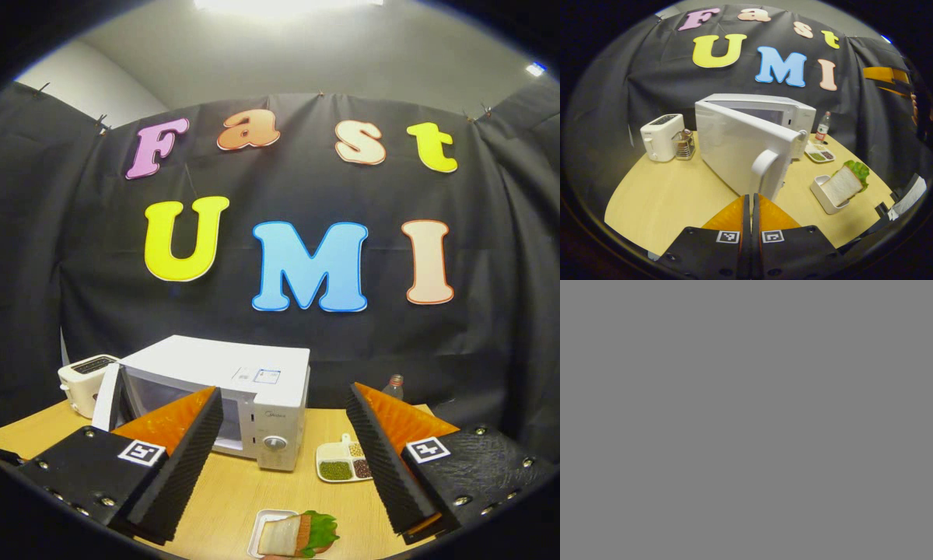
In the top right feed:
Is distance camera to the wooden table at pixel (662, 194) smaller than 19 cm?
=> No
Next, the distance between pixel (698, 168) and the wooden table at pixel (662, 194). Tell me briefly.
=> 19.1 cm or so.
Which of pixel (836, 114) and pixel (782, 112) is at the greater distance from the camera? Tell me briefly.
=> Pixel (836, 114), it's more distant.
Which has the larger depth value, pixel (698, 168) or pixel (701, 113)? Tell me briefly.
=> Pixel (698, 168) sits farther back.
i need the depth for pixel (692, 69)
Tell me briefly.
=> About 59.8 cm from the camera.
